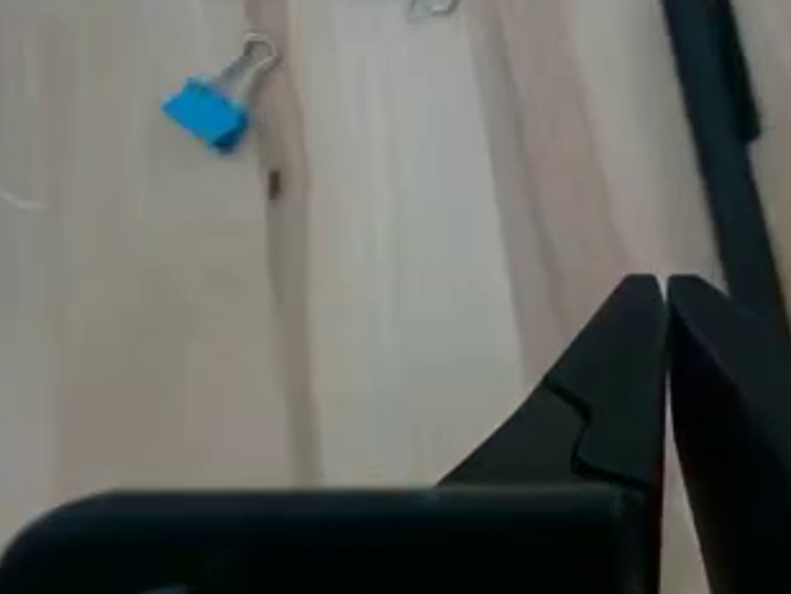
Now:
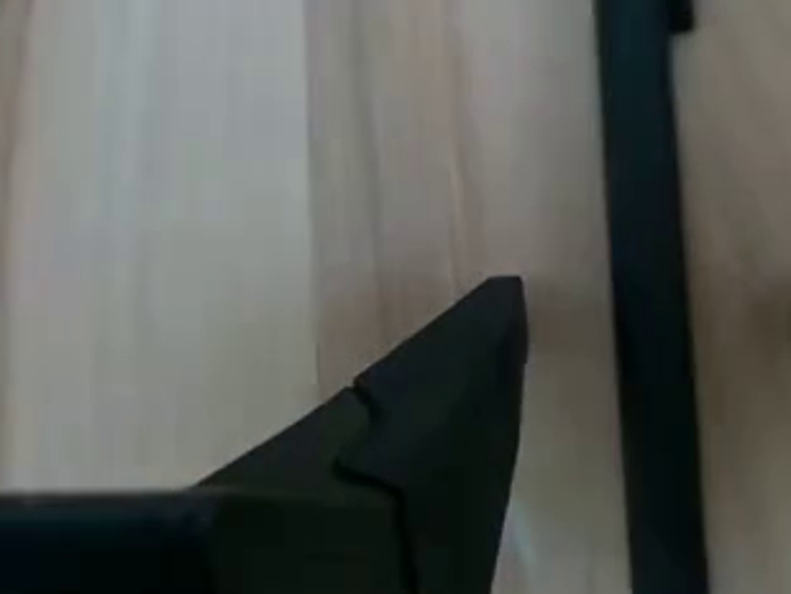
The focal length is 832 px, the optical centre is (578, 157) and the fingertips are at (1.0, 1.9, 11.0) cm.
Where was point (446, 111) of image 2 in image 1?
[603, 229]
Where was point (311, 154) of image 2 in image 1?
[508, 269]
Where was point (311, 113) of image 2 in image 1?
[504, 239]
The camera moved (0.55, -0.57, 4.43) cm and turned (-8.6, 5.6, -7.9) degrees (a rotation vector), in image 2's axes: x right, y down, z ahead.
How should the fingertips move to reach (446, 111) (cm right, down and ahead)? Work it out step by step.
In image 1: (603, 229)
Lens distortion: small
Corrected for the turn = (603, 229) rotated by (8.6, -5.6, 7.9) degrees = (520, 101)
Disparity in x = 520 - 446 = 74 px
Pixels from centre = 520 - 578 = -58 px
Depth = (focal length * move right - pixels from centre * move ahead) / disparity = (832 * 0.55 - (-58) * 4.43) / 74 = (457.6 - (-256.94)) / 74 = 714.54 / 74 = 9.7 cm
Right of the camera = (x - centre x) * depth / focal length = (446 - 578) * 9.7 / 832 = -1.5 cm
Down from the camera = (y - centre y) * depth / focal length = (111 - 157) * 9.7 / 832 = -0.5 cm
Offset = (right, down, depth) - fingertips = (-1.5, -0.5, 9.7) - (1.0, 1.9, 11.0) = (-2.5, -2.4, -1.3) cm
Between the fingers? no
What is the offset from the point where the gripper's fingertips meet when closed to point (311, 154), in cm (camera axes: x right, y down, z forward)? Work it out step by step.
In image 1: (508, 269)
Lens distortion: small
Corrected for the turn = (508, 269) rotated by (8.6, -5.6, 7.9) degrees = (420, 128)
Disparity in x = 420 - 311 = 109 px
Pixels from centre = 420 - 578 = -158 px
Depth = (focal length * move right - pixels from centre * move ahead) / disparity = (832 * 0.55 - (-158) * 4.43) / 109 = (457.6 - (-699.94)) / 109 = 1157.54 / 109 = 10.6 cm
Right of the camera = (x - centre x) * depth / focal length = (311 - 578) * 10.6 / 832 = -3.4 cm
Down from the camera = (y - centre y) * depth / focal length = (154 - 157) * 10.6 / 832 = 0.0 cm
Offset = (right, down, depth) - fingertips = (-3.4, 0.0, 10.6) - (1.0, 1.9, 11.0) = (-4.4, -1.9, -0.4) cm
Between the fingers? no
